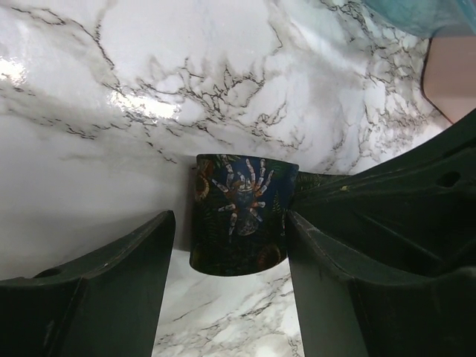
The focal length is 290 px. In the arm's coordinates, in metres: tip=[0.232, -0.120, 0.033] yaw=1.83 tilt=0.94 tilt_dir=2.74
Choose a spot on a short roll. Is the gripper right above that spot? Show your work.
Short roll: at (242, 212)
Where the gripper would land: (227, 218)
Offset right in the picture ≈ -0.006 m (measured in the arm's xy plane; from this camera angle, the point appears right of the landing spot)
Offset up in the picture ≈ 0.009 m
Picture right, in the arm's axes = (cos(yaw), sin(yaw)) = (cos(1.83), sin(1.83)) = (-0.256, 0.967)
Picture up, in the arm's axes = (-sin(yaw), cos(yaw)) = (-0.967, -0.256)
Move = offset right × picture right + offset up × picture up = -0.006 × (-0.256, 0.967) + 0.009 × (-0.967, -0.256) = (-0.007, -0.008) m
Target = tip + move = (0.232, -0.120) + (-0.007, -0.008) = (0.225, -0.128) m
Length of the move = √((-0.007)² + (-0.008)²) = 0.011 m
Lined up (within 0.02 m)? 0.011 < 0.02, so yes
